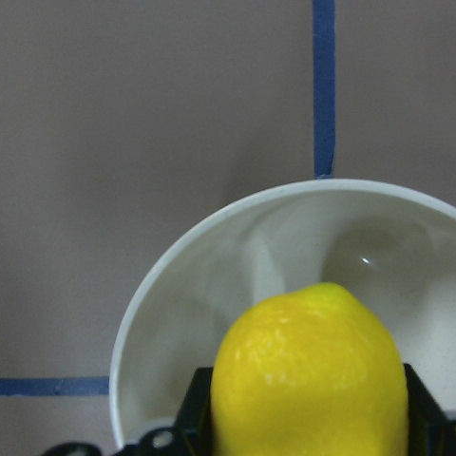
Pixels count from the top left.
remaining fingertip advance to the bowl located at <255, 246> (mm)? About 52 millimetres, forward only.
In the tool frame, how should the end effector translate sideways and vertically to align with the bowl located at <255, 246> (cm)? Go 1.8 centimetres left and 4.3 centimetres up.
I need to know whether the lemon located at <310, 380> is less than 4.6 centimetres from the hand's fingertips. yes
